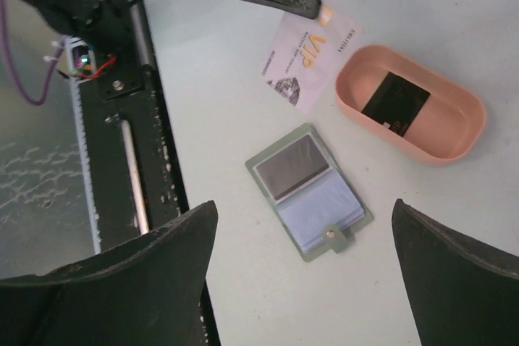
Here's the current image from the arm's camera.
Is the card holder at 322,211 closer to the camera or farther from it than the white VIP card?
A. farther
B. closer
A
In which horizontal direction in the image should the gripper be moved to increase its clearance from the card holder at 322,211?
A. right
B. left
B
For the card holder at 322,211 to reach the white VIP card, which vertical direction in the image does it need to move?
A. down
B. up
B
